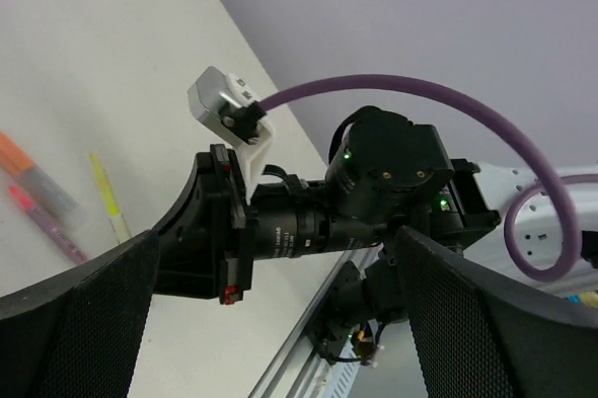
The separation between the fingertips and the pale yellow pen at <117, 220> measures 33 centimeters.
The lateral correction needed for the purple pen at <41, 218> is to the left.
The purple pen at <41, 218> lies ahead of the gripper tips, along the gripper axis, by 13 centimeters.
